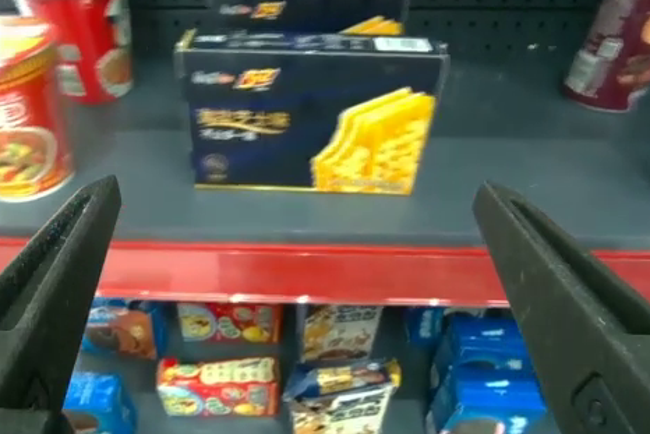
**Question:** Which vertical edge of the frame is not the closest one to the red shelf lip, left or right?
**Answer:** right

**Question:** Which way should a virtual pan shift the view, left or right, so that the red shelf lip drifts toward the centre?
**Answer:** left

